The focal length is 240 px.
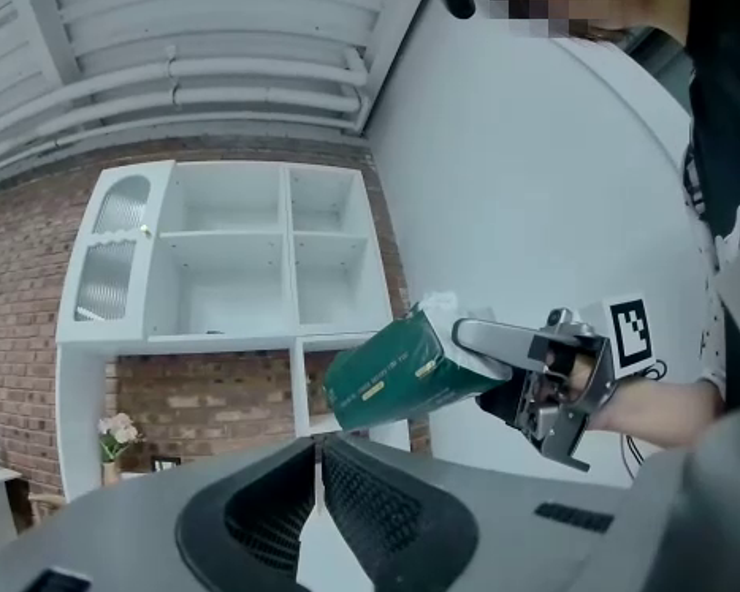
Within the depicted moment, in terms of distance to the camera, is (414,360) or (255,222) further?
(255,222)

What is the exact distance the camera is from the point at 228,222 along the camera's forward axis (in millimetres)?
880

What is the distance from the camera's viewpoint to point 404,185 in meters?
1.204

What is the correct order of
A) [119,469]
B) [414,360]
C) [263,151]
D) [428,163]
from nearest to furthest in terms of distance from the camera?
[414,360], [119,469], [428,163], [263,151]

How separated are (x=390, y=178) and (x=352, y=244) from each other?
71.0 centimetres

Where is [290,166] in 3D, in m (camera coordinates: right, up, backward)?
(-0.272, 0.483, -0.802)

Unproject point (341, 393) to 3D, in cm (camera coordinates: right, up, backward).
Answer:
(-2.9, -10.7, -24.7)

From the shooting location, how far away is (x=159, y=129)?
35.95 inches

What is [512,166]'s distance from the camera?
69.3cm

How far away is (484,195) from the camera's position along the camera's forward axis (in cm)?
80.7

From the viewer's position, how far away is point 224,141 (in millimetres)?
1093

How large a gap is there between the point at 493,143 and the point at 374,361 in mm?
887

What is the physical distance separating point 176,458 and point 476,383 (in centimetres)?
85.9

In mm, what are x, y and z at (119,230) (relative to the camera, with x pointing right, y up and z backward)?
(-714, 222, -463)

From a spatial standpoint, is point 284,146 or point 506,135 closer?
point 506,135

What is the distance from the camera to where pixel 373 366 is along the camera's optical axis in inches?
8.98

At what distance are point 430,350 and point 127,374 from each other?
1015 millimetres

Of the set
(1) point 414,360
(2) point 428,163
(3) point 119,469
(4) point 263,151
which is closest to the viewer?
(1) point 414,360

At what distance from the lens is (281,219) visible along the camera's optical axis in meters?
0.731

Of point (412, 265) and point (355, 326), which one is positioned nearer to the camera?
point (355, 326)

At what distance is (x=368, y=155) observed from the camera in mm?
1473

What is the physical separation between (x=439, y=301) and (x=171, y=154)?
1.536 meters

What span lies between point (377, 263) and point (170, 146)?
1.350m
